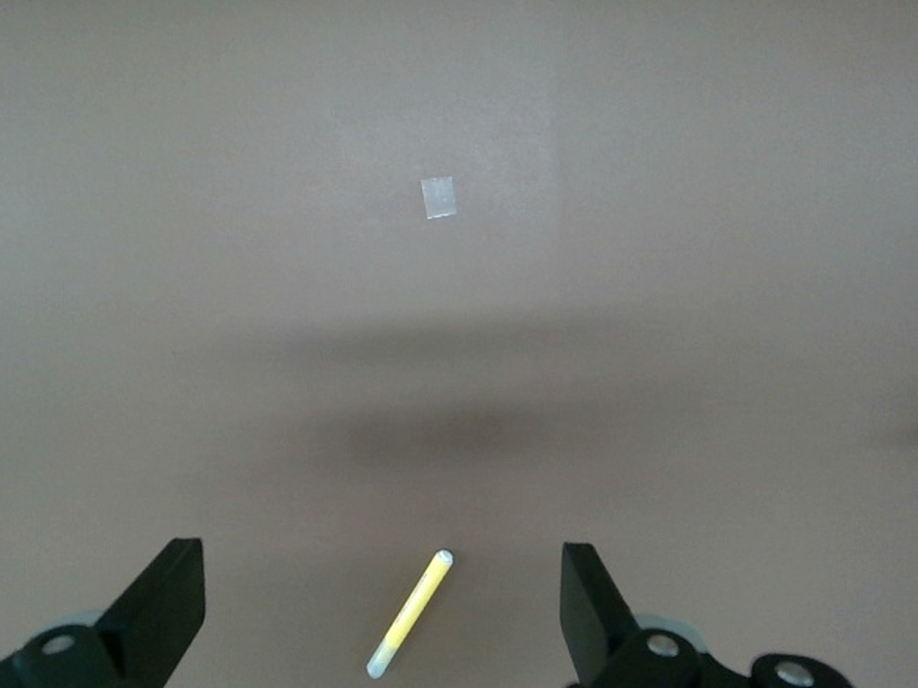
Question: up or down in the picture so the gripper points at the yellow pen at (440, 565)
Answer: down

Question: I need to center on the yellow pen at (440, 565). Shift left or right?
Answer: right

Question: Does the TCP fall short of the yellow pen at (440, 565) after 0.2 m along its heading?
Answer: Yes

